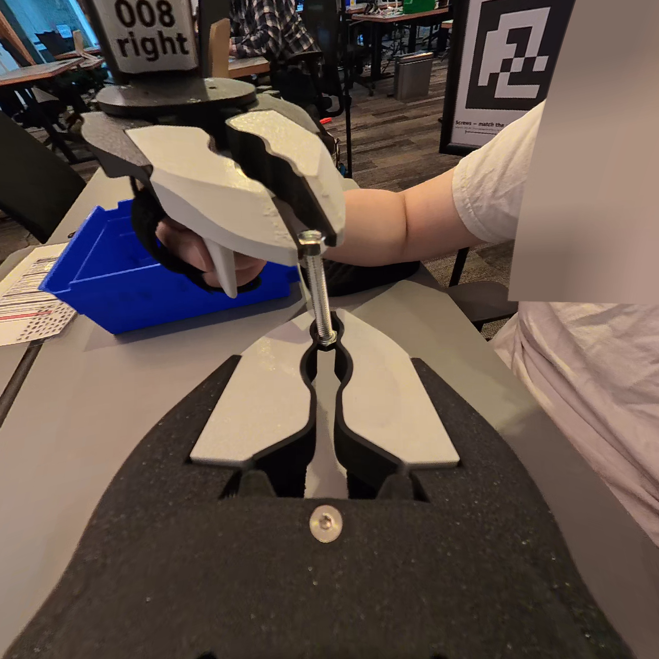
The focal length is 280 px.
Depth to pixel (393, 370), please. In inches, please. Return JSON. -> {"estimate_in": 3.6}
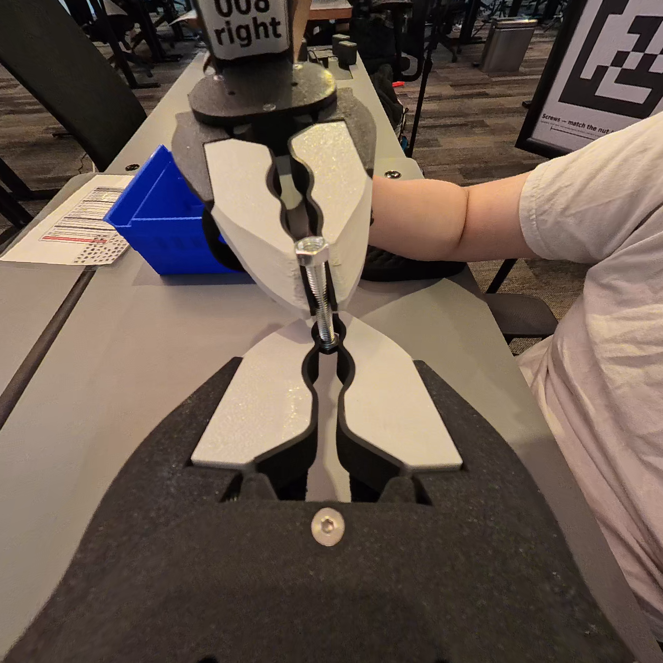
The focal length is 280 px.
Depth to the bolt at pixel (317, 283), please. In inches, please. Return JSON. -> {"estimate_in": 3.6}
